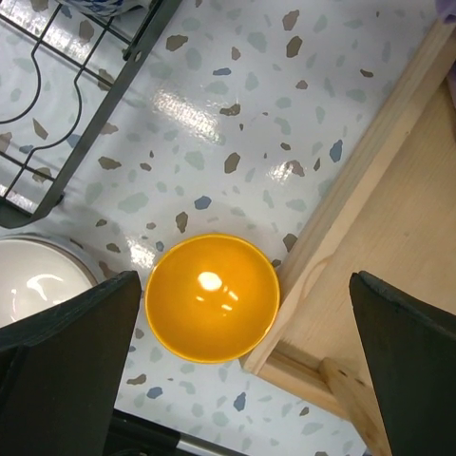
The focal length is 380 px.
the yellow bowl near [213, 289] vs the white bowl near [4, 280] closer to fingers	the yellow bowl
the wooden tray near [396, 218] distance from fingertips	0.278 m
